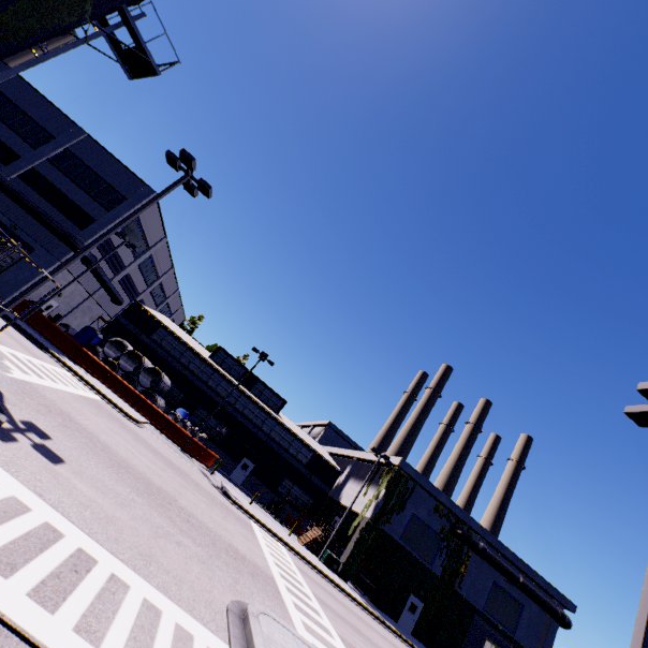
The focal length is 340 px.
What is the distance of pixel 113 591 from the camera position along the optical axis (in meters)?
5.37

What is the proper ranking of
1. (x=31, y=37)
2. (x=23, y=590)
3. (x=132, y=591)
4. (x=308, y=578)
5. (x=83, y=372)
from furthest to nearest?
1. (x=83, y=372)
2. (x=308, y=578)
3. (x=31, y=37)
4. (x=132, y=591)
5. (x=23, y=590)

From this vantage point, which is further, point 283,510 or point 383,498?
point 283,510

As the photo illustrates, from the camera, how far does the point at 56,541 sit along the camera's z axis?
5.45 m

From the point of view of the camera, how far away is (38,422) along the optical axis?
9.67 m

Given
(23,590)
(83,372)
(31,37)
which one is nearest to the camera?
(23,590)

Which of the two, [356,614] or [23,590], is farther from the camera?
[356,614]

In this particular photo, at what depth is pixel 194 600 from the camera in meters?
7.07

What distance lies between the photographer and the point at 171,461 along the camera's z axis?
65.2 feet

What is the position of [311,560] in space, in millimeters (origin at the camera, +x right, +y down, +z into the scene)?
(-886, 16667, 24003)

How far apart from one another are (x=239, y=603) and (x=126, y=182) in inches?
1344

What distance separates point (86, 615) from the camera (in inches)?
178

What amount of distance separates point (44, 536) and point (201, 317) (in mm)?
64016

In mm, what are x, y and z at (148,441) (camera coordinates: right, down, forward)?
(-10529, 7051, 20436)

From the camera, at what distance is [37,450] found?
314 inches

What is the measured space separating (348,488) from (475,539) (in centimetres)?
1311

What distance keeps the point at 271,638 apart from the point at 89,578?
439 cm

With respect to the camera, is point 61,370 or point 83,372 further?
point 83,372

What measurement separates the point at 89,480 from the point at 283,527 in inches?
1105

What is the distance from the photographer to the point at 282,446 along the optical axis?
3787 centimetres

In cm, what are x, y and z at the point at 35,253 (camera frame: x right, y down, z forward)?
(-2308, -561, 2738)

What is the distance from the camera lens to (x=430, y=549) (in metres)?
30.7

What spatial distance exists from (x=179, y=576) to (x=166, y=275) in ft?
145
